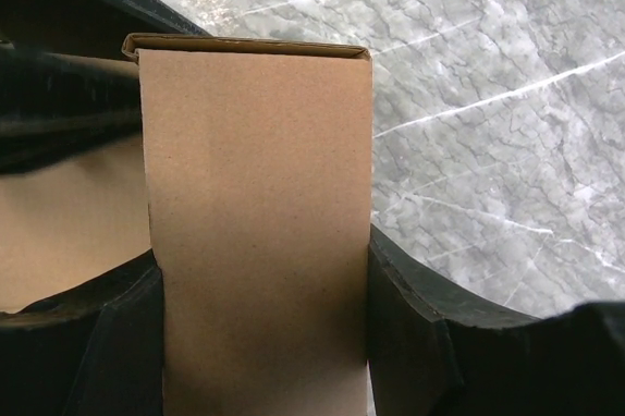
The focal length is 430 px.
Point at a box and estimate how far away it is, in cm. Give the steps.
Position in the image: (256, 159)
Edge pixels: (150, 237), (369, 237)
Size in pixels = 369 - 150 = 219 px
Physical size ≈ 5.7 cm
Distance from the camera = focal length * physical size / size in pixels = 430 * 5.7 / 219 = 11.2 cm
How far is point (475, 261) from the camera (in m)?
0.239
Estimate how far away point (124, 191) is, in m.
0.205
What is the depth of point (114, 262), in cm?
20.9
